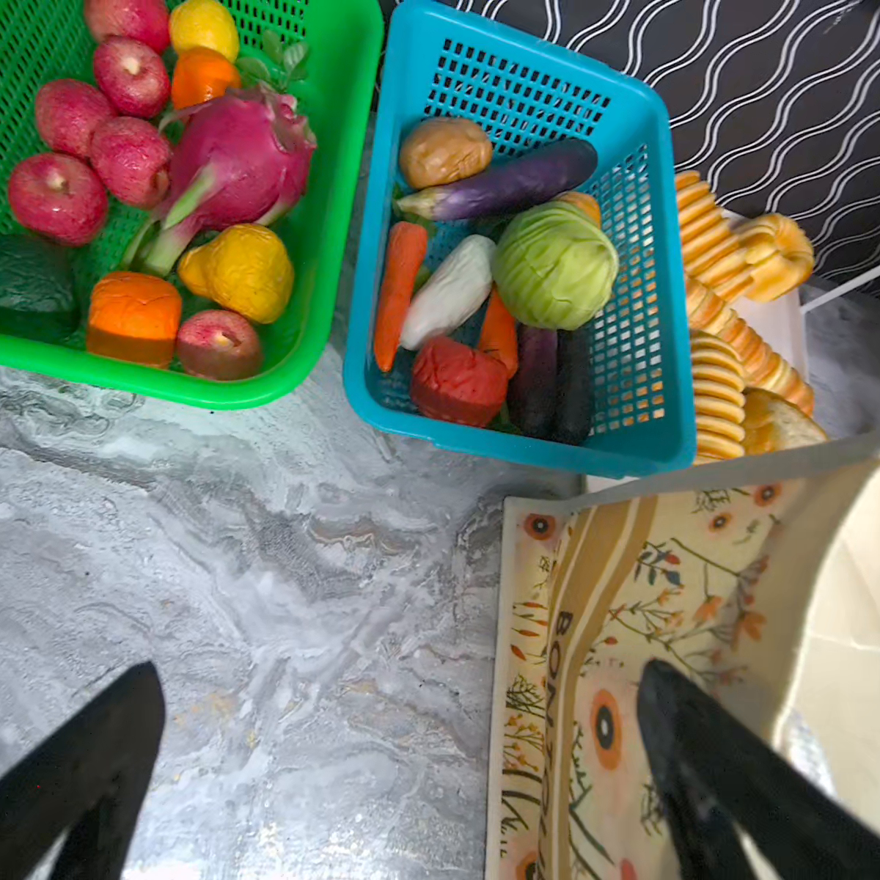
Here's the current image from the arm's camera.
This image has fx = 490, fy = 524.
Which direction, right or left from the camera's perspective, does the carrot travel if someone pushes it directly toward the cabbage?
right
To protect a centred gripper from the blue basket at [653, 228], on which side should a bumper pad go, left or right?
right
If this photo were flipped horizontally, which side of the cabbage would the carrot appear on, right or left?
right
